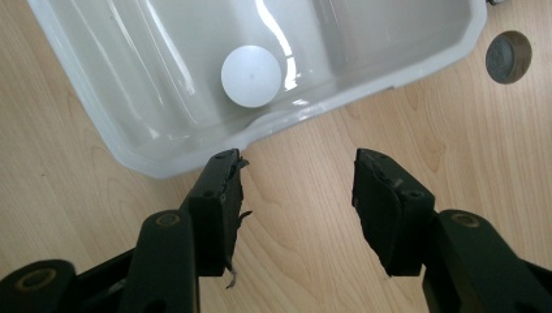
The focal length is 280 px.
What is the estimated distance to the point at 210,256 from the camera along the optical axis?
7.6cm

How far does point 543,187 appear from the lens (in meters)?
0.299

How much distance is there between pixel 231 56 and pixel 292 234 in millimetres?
169

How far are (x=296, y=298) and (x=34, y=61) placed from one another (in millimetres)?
305

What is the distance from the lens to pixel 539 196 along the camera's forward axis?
300 mm

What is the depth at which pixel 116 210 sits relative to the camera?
0.801 ft

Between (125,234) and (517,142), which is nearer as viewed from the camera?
(125,234)

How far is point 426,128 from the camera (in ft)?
0.884

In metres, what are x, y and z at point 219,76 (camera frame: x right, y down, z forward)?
(-0.047, -0.066, 0.235)

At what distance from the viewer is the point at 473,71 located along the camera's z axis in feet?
0.875

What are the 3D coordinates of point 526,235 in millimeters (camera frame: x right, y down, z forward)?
(274, 86, 306)

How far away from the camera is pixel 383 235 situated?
80 millimetres

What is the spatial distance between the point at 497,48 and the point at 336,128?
0.177m

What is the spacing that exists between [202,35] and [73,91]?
113 millimetres

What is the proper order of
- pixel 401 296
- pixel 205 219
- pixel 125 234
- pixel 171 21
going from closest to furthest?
1. pixel 205 219
2. pixel 171 21
3. pixel 125 234
4. pixel 401 296

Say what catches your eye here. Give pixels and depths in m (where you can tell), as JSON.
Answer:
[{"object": "bin", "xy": [162, 157]}, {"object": "white round container", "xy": [251, 76], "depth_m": 0.188}]

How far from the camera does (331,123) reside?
0.840ft
